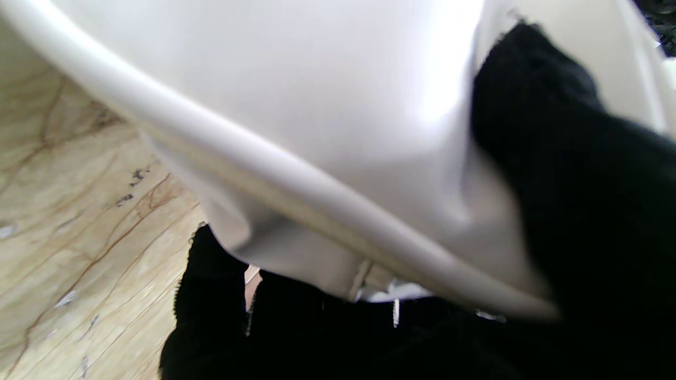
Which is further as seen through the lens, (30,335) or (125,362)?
(125,362)

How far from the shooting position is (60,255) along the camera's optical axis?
111mm

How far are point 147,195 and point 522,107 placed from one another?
148 mm

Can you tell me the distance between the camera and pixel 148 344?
0.798ft

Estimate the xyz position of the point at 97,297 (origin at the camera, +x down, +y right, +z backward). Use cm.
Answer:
(5.6, -12.4, -14.7)

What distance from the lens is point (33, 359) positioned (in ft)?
0.43

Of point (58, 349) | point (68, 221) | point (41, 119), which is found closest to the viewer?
point (41, 119)

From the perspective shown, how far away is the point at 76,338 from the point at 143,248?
5.9 cm

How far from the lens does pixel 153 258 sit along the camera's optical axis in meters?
0.17

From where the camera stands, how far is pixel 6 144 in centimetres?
7.4

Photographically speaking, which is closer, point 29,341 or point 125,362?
point 29,341

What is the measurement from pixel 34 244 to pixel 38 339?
0.210 ft

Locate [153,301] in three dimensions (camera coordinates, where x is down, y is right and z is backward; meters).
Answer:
(0.080, -0.131, -0.203)

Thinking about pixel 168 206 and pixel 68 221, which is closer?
pixel 68 221

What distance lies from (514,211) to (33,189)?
5.25 inches

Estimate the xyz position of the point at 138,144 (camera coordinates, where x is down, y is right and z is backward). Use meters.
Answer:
(-0.017, -0.077, -0.111)

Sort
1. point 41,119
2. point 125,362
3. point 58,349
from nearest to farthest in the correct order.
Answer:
point 41,119 → point 58,349 → point 125,362

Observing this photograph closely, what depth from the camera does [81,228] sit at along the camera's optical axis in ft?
0.37

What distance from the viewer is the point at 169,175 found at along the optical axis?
0.14m

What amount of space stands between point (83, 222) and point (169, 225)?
0.05 m

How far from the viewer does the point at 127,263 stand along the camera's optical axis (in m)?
0.15

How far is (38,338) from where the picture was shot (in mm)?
127

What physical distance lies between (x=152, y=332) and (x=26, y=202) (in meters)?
0.20
